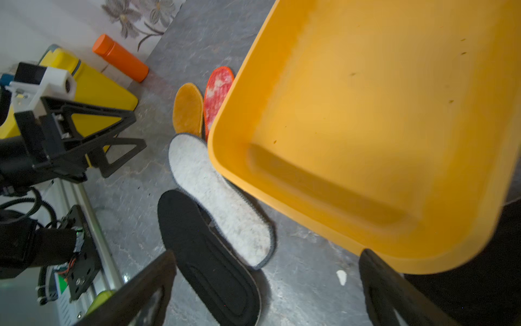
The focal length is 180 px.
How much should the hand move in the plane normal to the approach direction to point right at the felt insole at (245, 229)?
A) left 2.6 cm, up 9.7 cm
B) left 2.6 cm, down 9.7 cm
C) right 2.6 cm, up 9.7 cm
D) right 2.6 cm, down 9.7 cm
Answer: B
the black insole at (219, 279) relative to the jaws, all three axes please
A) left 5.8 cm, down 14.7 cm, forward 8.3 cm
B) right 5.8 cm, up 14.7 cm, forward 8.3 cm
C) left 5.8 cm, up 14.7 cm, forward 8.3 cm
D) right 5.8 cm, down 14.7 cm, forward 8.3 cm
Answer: A
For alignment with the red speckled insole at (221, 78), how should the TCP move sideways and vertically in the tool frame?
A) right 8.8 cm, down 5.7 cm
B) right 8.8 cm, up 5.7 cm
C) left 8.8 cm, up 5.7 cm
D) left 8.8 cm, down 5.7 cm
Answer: C
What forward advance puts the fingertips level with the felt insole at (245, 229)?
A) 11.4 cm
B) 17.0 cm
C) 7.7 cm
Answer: A
